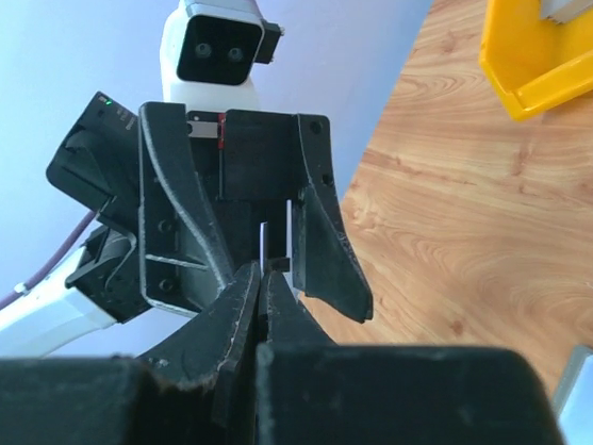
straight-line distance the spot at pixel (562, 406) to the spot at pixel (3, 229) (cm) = 71.9
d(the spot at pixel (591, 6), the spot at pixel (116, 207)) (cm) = 45.3
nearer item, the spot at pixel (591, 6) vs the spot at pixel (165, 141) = spot at pixel (165, 141)
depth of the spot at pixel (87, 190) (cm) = 30.5
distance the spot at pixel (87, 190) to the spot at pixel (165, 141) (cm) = 12.3
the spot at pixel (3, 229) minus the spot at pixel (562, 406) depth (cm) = 34.6
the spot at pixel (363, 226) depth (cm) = 65.7
